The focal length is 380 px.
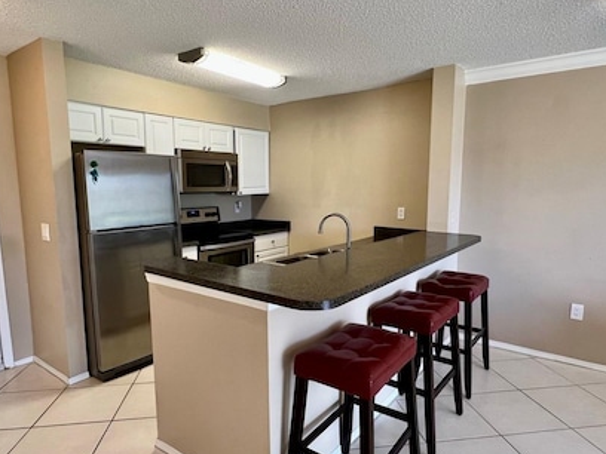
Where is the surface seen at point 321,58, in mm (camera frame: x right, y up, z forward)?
(133, 1201, 2767)

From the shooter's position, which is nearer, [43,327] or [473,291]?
[473,291]

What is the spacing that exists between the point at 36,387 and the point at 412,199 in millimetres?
3273

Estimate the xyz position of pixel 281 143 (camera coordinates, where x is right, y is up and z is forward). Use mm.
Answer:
(-245, 947, 4378)

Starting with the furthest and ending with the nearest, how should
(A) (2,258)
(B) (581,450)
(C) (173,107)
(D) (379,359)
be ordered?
(C) (173,107), (A) (2,258), (B) (581,450), (D) (379,359)

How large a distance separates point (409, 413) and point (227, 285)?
0.96 meters

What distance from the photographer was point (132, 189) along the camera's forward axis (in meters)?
2.73

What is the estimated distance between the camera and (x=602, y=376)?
106 inches

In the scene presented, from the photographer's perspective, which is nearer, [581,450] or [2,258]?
[581,450]

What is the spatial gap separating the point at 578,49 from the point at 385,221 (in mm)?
1928

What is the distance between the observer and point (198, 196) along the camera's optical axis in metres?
4.07

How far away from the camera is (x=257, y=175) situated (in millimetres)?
4354

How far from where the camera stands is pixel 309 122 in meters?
4.13

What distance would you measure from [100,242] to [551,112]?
334cm

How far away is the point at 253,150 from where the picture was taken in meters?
4.27

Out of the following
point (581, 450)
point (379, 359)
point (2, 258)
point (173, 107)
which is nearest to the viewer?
point (379, 359)

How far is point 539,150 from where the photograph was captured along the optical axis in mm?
2870

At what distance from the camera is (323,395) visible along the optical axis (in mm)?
1817

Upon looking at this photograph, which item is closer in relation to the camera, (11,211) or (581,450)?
(581,450)

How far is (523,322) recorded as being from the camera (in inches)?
120

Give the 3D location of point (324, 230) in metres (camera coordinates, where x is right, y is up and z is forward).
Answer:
(0.23, -0.05, 4.09)

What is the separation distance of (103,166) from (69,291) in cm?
88

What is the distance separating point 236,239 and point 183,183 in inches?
28.4
